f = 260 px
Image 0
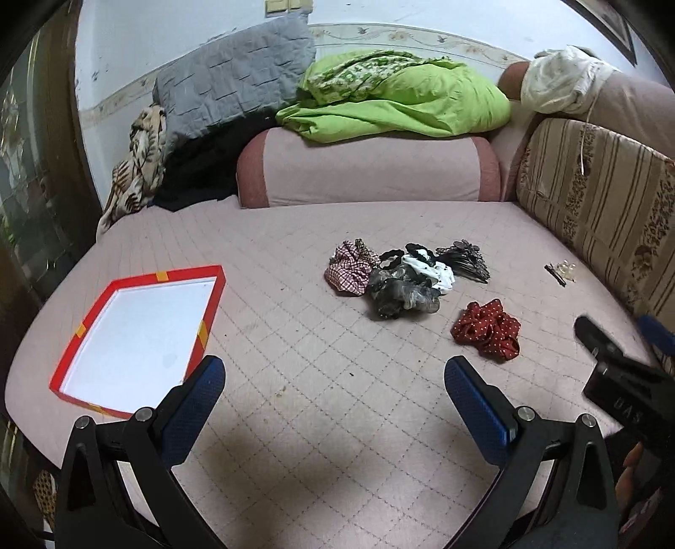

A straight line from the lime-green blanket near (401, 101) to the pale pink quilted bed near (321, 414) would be 29.6 in long.
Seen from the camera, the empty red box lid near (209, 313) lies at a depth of 12.6 in.
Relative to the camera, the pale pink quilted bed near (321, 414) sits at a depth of 9.1 in.
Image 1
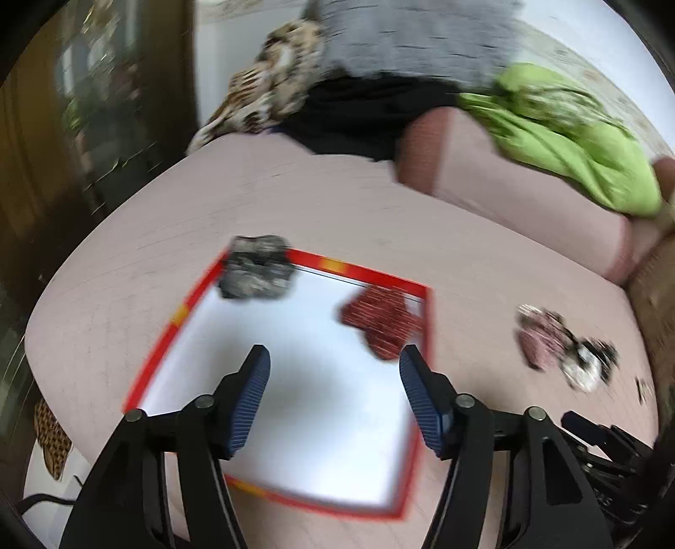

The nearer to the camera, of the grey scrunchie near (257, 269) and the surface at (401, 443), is the surface at (401, 443).
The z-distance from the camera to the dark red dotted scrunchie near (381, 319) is 10.4 in.
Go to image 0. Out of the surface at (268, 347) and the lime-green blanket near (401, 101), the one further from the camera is the lime-green blanket near (401, 101).
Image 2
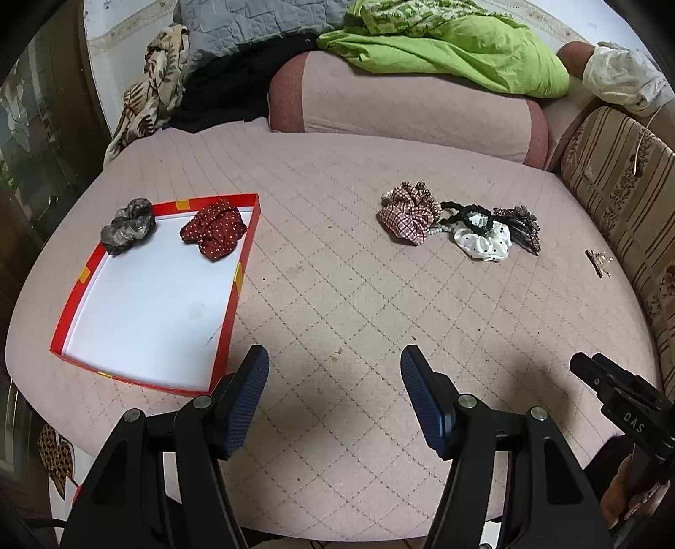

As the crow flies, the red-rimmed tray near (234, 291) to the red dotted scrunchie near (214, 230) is 3.5 in.
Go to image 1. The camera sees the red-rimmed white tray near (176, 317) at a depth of 9.3 in.
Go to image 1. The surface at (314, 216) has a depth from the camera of 16.8 in.
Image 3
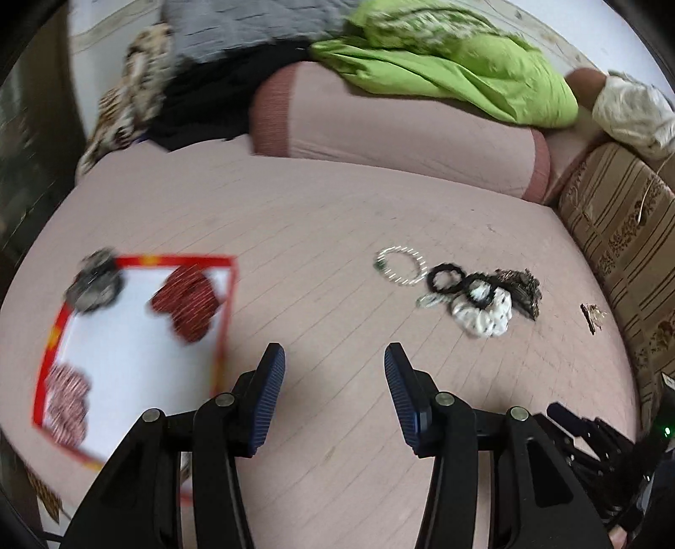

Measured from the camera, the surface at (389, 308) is 12.0 in away.
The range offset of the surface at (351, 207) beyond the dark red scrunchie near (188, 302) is 7.0 in.
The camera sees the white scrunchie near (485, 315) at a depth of 11.2 in.
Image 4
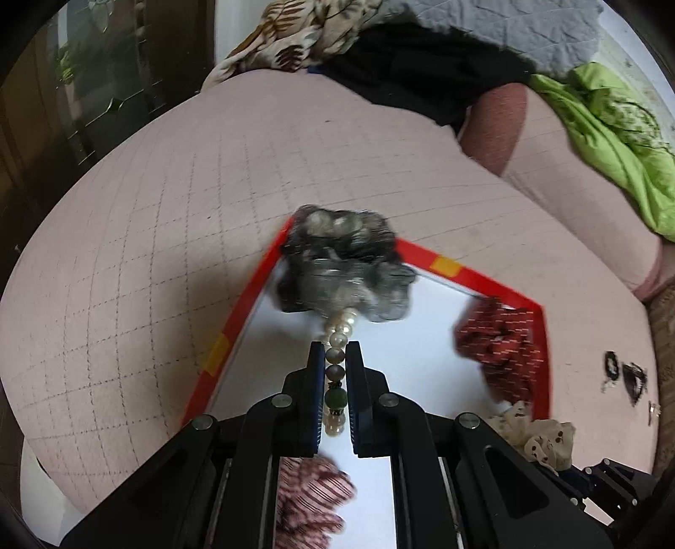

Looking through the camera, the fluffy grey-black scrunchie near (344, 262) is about 6.3 in away.
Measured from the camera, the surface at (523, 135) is 13.8 in away.
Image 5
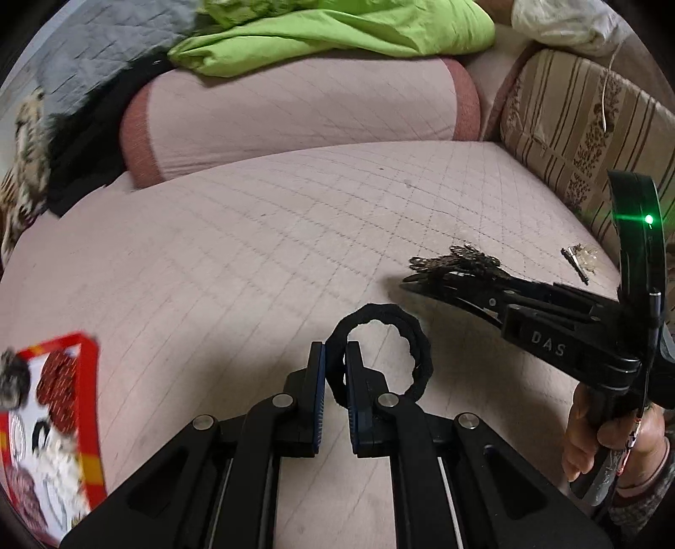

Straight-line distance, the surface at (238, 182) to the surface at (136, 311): 9.3 in.
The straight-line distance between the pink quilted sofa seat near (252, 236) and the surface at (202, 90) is 12.9 in.
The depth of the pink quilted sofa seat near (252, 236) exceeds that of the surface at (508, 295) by 5.6 in.
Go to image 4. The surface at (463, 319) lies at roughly 8.2 in from the camera.
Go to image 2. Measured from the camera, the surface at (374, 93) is 19.3 in away.
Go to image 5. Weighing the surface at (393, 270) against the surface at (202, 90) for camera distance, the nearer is the surface at (393, 270).
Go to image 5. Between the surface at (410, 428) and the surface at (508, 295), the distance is 4.7 in.
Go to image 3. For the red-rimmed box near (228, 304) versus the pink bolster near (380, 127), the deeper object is the pink bolster.
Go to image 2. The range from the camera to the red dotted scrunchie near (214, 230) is 10.9 in.
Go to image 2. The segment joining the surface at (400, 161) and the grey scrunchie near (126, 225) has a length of 19.1 in.
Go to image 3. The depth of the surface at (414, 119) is 18.2 in.
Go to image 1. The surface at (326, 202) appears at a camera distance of 18.0 in.
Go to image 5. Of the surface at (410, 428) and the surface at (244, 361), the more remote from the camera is the surface at (244, 361).
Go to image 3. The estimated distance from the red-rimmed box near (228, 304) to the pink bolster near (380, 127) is 18.3 in.
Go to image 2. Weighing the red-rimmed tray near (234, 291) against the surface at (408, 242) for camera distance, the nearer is the red-rimmed tray near (234, 291).
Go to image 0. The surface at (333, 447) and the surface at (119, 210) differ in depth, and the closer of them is the surface at (333, 447).
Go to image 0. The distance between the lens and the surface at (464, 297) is 14.1 in.
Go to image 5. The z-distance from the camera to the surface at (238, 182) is 13.8 in.
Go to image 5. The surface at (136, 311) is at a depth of 8.6 in.
